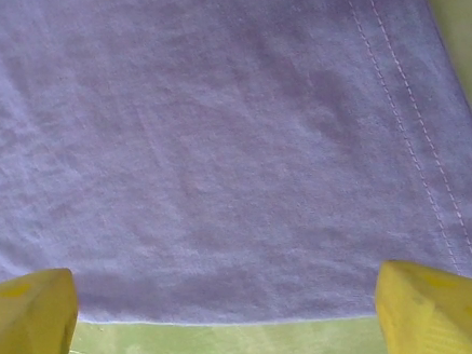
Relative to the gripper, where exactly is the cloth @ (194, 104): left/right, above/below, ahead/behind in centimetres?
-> left by 1.1 cm, up by 0.8 cm, forward by 8.6 cm
